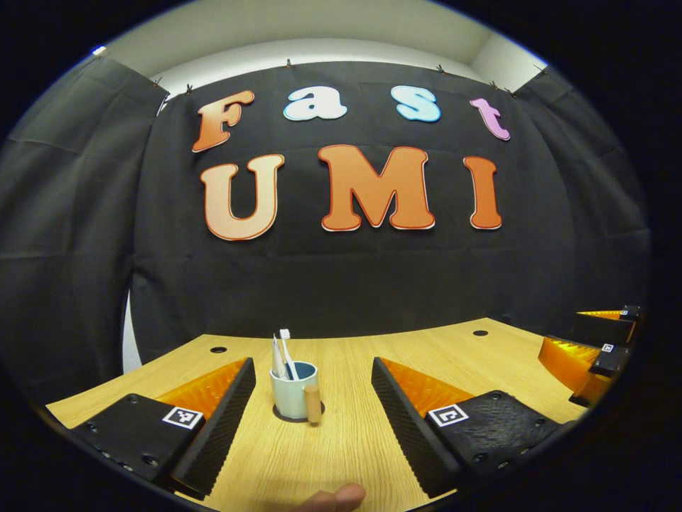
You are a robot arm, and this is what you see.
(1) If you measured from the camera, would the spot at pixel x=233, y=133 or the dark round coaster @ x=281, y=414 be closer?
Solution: the dark round coaster @ x=281, y=414
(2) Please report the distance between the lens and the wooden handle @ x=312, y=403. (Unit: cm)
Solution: 27 cm
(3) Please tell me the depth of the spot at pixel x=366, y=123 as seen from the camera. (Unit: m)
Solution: 0.69 m
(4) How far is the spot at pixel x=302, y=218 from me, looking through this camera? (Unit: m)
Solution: 0.69 m
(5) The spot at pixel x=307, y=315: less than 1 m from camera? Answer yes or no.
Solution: yes
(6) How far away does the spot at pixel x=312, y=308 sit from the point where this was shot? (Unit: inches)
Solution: 28 in
